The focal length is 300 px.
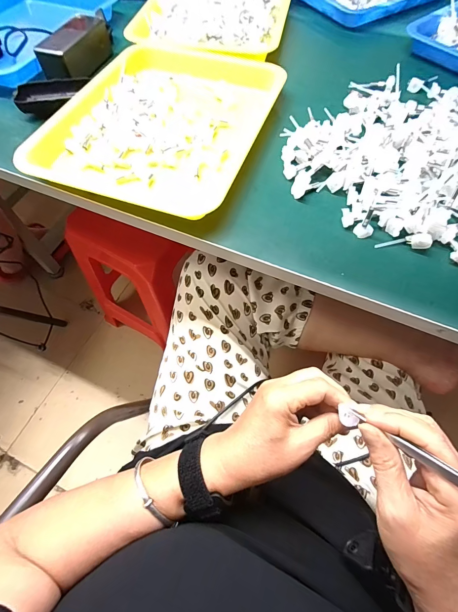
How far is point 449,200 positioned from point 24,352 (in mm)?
1228

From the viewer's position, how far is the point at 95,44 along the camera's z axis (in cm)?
49.3

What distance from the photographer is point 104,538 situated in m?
0.25

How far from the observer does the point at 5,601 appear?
0.20m

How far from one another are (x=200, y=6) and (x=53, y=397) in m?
1.07

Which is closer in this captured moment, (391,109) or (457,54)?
(391,109)

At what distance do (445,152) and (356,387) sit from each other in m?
0.33

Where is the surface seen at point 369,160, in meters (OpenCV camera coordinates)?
(0.168, -0.174, 0.362)

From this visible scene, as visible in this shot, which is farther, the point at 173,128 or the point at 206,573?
the point at 173,128

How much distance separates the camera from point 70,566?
24.2 cm

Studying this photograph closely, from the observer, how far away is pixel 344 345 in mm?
483

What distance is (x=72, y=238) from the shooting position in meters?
0.73

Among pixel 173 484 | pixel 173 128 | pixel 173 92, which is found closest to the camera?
pixel 173 484

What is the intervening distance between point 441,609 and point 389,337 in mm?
318

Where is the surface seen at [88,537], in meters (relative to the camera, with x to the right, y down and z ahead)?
(-0.115, 0.188, 0.246)

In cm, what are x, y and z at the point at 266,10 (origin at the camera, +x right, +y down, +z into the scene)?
(7.0, -54.4, 55.7)

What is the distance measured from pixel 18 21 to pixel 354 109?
0.73m

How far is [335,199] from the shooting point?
0.36 m

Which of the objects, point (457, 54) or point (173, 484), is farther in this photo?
point (457, 54)

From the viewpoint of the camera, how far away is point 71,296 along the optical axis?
1.16 m

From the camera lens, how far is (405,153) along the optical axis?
36.5 centimetres

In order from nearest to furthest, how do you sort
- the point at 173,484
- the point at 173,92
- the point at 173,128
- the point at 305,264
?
1. the point at 173,484
2. the point at 305,264
3. the point at 173,128
4. the point at 173,92

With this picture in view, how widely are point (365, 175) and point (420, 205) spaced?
0.07 m
